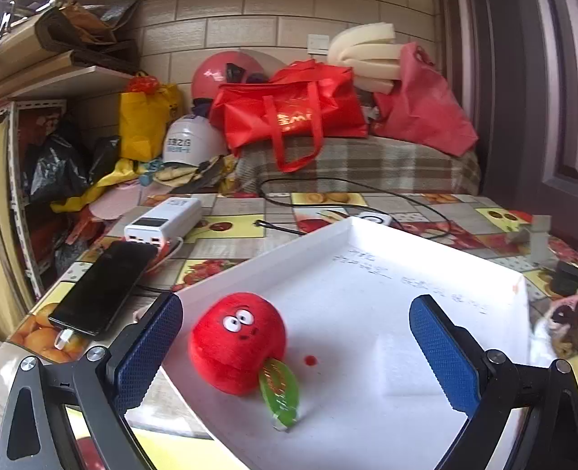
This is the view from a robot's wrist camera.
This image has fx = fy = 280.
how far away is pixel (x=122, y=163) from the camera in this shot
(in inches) 28.8
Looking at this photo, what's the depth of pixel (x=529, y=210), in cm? 67.0
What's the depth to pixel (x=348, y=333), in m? 0.225
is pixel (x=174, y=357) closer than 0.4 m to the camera Yep
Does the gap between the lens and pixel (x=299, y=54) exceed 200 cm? Nope
